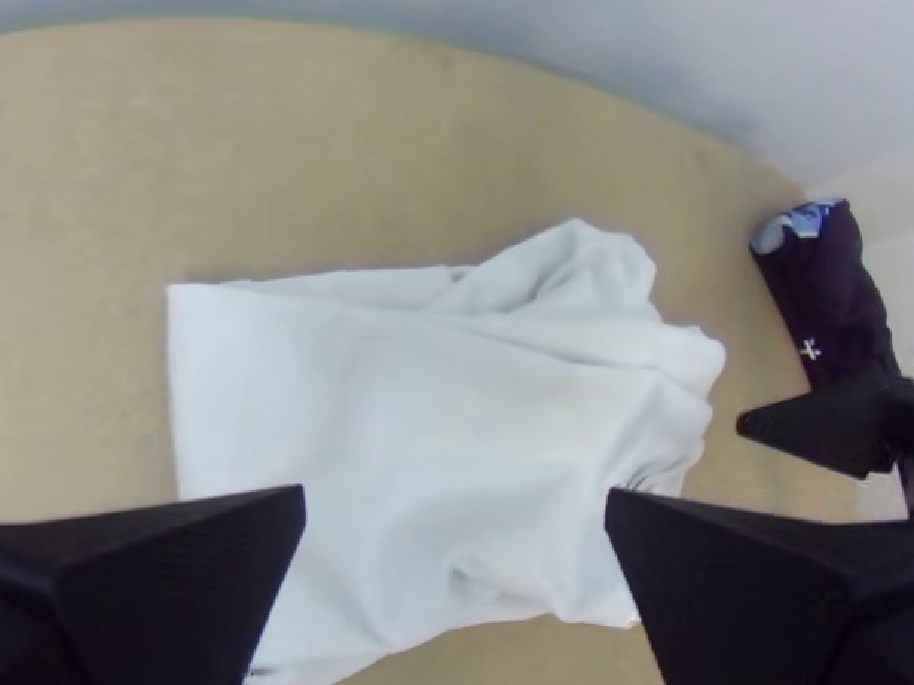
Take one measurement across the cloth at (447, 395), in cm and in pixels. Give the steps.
Actual span ~ 19.3 cm
Edges: (426, 268), (485, 623)
Apparent span = sqrt((485 - 426)**2 + (623 - 268)**2) = 360 px
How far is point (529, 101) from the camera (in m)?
0.36
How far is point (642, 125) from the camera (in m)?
0.42
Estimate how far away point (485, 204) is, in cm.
32.2
